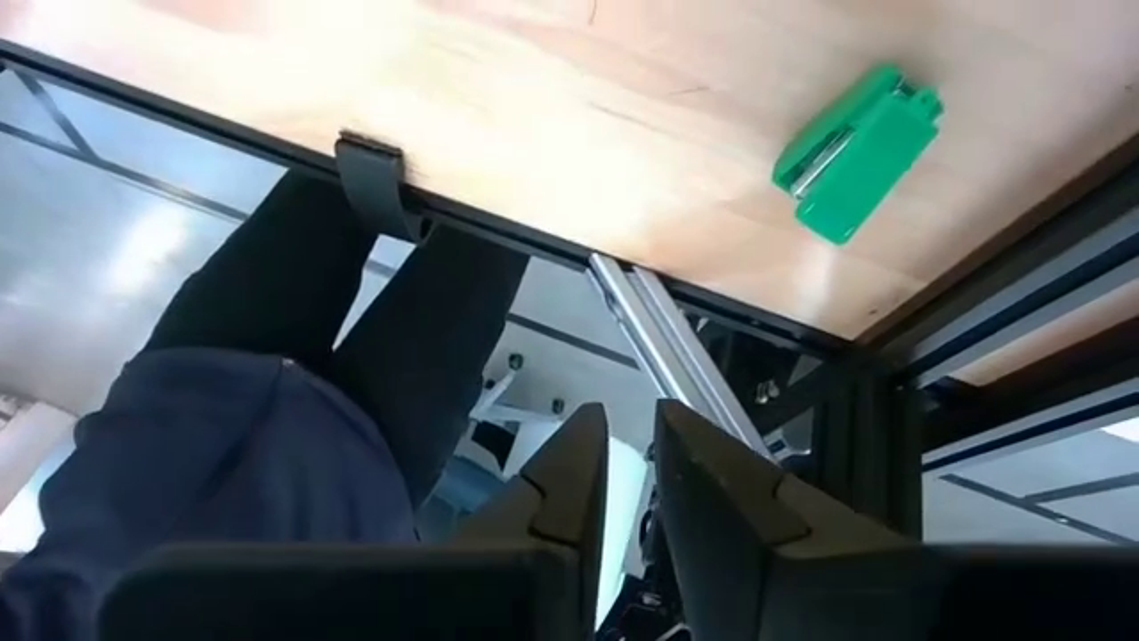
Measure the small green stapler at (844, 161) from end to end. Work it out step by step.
Real size ≈ 4.0 cm
Endpoints: (796, 217), (913, 83)
Size in the image = √((913 - 796)² + (217 - 83)²) = 178 px
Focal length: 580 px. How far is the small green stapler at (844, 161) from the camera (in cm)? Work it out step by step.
Depth = focal length × real size / size in the image = 580 × 4.0 / 178 = 13.0 cm
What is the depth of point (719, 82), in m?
0.150
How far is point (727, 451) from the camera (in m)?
0.081
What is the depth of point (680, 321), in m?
0.224
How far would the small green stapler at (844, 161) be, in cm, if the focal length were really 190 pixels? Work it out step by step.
Depth = focal length × real size / size in the image = 190 × 4.0 / 178 = 4.3 cm
